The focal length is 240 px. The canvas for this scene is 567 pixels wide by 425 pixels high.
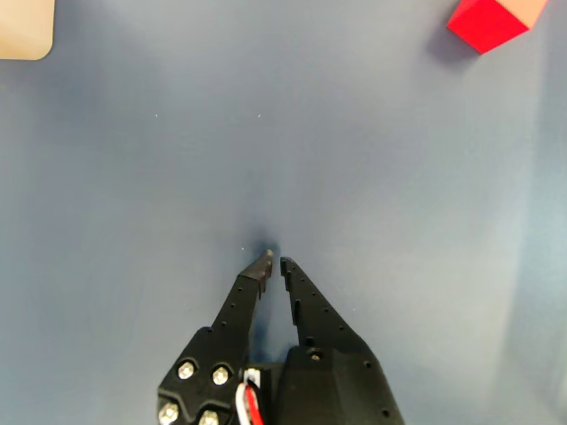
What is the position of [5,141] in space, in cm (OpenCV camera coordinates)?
(-17.9, -4.6, 13.9)

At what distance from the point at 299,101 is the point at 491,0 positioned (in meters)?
0.11

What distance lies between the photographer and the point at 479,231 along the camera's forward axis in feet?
0.56

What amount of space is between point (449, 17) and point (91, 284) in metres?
0.29

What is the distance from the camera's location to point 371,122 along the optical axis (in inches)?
6.32

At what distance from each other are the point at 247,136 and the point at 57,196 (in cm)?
12.8

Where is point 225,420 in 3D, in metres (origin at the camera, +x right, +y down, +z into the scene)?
(-0.016, 0.056, 0.066)

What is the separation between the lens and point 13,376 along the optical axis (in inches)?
5.78

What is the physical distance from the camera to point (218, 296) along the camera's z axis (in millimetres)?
158

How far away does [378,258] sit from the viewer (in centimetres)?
16.6

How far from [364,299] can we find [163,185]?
0.15m

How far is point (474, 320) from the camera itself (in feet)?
0.57

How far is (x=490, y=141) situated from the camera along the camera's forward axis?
0.17 metres

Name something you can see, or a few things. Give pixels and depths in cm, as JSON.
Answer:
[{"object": "square metal tin", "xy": [0, 14], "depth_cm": 10.9}, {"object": "small bright red cube", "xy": [497, 10], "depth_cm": 13.4}]

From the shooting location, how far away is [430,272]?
0.555ft
